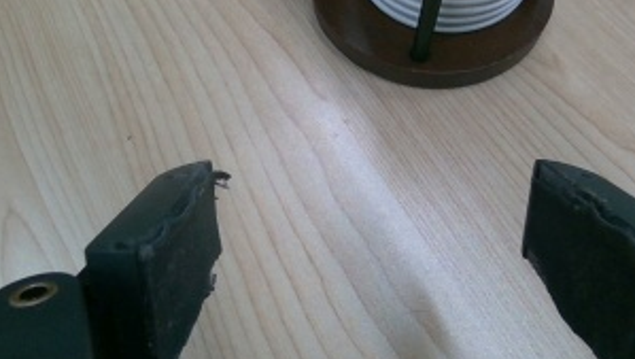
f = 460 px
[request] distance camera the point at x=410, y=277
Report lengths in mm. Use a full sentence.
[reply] From the viewpoint of this photo, the point at x=410, y=277 is 159 millimetres away.
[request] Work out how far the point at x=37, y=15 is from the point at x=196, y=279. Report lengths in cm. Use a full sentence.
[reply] Taking depth into account, the point at x=37, y=15 and the point at x=196, y=279 are 19.5 centimetres apart.
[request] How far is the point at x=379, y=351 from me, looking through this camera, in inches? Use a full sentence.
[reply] In this image, the depth of the point at x=379, y=351 is roughly 5.9 inches.
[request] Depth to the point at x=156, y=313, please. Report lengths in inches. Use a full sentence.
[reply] The camera sees the point at x=156, y=313 at a depth of 2.8 inches.
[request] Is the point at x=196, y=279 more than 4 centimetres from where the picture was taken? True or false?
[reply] True
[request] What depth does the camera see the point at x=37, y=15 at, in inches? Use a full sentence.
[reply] Measured from the camera, the point at x=37, y=15 is 8.6 inches away.
